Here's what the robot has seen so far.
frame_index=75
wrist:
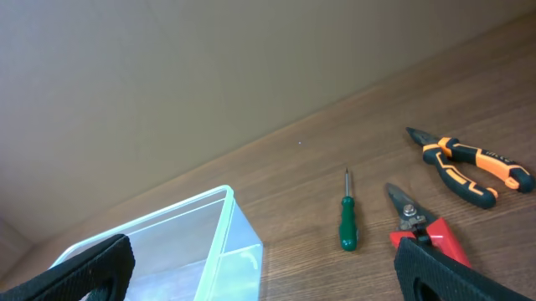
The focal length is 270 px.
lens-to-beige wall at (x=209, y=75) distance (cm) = 58.7
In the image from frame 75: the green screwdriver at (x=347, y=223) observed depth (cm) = 29.4
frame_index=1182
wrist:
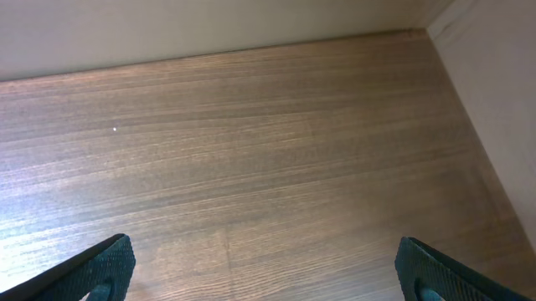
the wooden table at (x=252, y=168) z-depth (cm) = 41.8
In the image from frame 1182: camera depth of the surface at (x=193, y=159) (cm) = 41.0
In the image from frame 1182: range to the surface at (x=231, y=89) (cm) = 45.4
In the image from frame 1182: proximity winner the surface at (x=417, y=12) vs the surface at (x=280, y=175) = surface at (x=280, y=175)
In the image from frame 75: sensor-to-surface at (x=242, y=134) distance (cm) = 65.6
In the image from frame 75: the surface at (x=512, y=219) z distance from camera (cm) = 23.0
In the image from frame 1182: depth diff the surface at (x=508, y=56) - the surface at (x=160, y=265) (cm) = 7.1
